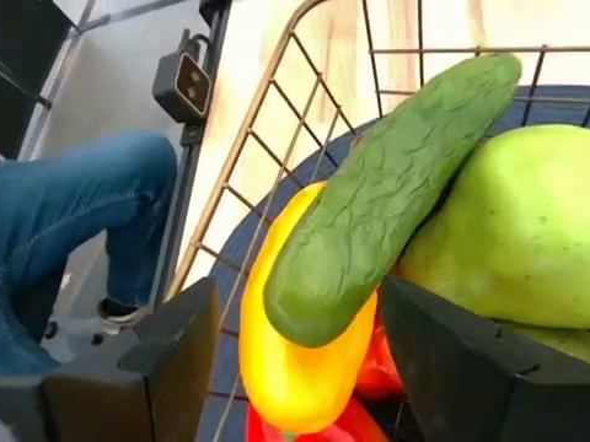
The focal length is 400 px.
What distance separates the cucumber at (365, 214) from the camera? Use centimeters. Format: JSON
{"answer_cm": 12.8}
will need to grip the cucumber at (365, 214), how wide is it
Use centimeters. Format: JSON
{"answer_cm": 3.4}
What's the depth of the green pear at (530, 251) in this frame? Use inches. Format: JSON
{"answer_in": 4.9}
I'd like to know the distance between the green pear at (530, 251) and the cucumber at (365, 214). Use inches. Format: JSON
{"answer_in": 2.1}
